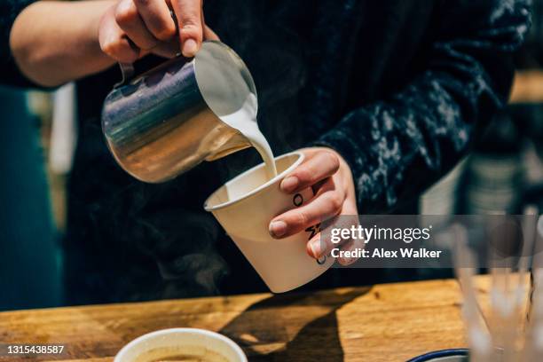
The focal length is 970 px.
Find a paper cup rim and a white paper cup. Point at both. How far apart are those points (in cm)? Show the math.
Paper cup rim: at (259, 187), depth ~ 69.8 cm
White paper cup: at (254, 224), depth ~ 69.4 cm
Gap in the image plane ~ 2.6 cm
Depth gap = 69.8 - 69.4 = 0.4 cm
Distance = sqrt(gap in the image plane**2 + depth gap**2) = sqrt(2.6**2 + 0.4**2) = 2.6 cm
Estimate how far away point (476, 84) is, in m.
0.939
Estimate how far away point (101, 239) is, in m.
0.964
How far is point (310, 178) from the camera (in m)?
0.702
